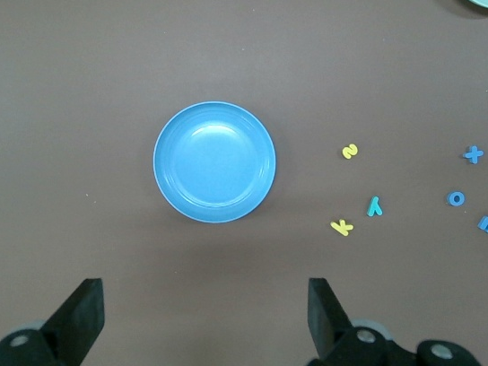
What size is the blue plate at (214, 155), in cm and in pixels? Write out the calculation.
Real size ~ 19.7 cm
Edges: (214, 101), (214, 222)
Size in the image = 222 - 101 = 121 px
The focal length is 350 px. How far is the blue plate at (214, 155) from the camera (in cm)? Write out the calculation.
Depth = focal length * real size / size in the image = 350 * 19.7 / 121 = 57.0 cm
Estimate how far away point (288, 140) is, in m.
0.58
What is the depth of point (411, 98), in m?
0.57
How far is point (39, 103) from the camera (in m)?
0.58
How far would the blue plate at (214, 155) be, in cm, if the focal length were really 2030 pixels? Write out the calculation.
Depth = focal length * real size / size in the image = 2030 * 19.7 / 121 = 330.5 cm
